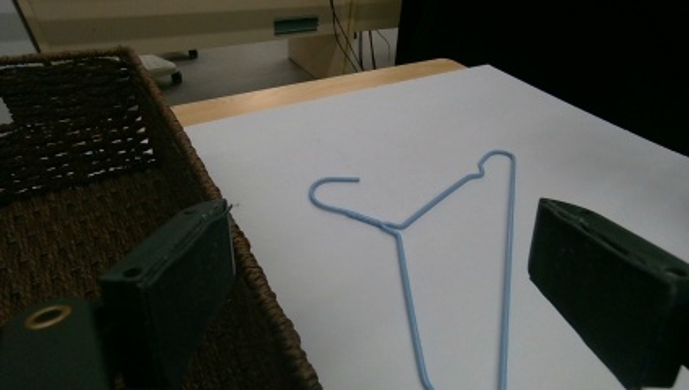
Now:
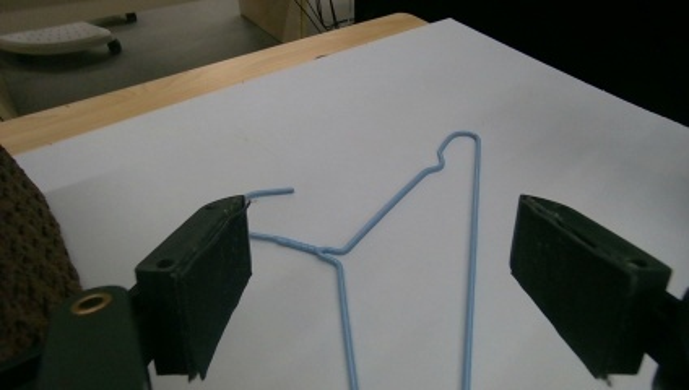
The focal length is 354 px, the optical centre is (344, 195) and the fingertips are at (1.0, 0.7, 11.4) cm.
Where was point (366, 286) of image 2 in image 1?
[421, 254]
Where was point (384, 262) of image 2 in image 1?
[435, 238]
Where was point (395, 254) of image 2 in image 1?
[445, 233]
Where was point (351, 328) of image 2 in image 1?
[410, 282]
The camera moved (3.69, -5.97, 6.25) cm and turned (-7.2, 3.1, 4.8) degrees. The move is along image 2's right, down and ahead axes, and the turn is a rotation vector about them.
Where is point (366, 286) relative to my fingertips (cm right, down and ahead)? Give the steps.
Same point in image 1: (421, 254)
Lens distortion: small
With the camera's turn undone = (421, 254) rotated by (7.2, -3.1, -4.8) degrees = (403, 203)
Parallax in y = 203 - 286 = -83 px
Pixels from centre = 203 - 195 = 8 px
Depth = (focal length · move down - pixels from centre · move ahead) / parallax = (354 · (-5.97) - 8 · 6.25) / (-83) = (-2113.38 - 50) / (-83) = -2163.38 / (-83) = 26.1 cm
Right of the camera = (x - centre x) · depth / focal length = (366 - 344) · 26.1 / 354 = 1.6 cm
Down from the camera = (y - centre y) · depth / focal length = (286 - 195) · 26.1 / 354 = 6.7 cm
From the fingertips = (right, down, depth) - fingertips = (1.6, 6.7, 26.1) - (1.0, 0.7, 11.4) = (0.6, 6.0, 14.7) cm
Between the fingers? no
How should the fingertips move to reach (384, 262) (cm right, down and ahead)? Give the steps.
Same point in image 1: (435, 238)
Lens distortion: small
With the camera's turn undone = (435, 238) rotated by (7.2, -3.1, -4.8) degrees = (416, 186)
Parallax in y = 186 - 262 = -76 px
Pixels from centre = 186 - 195 = -9 px
Depth = (focal length · move down - pixels from centre · move ahead) / parallax = (354 · (-5.97) - (-9) · 6.25) / (-76) = (-2113.38 - (-56.25)) / (-76) = -2057.13 / (-76) = 27.1 cm
Right of the camera = (x - centre x) · depth / focal length = (384 - 344) · 27.1 / 354 = 3.1 cm
Down from the camera = (y - centre y) · depth / focal length = (262 - 195) · 27.1 / 354 = 5.1 cm
From the fingertips = (right, down, depth) - fingertips = (3.1, 5.1, 27.1) - (1.0, 0.7, 11.4) = (2.1, 4.4, 15.7) cm
Between the fingers? no
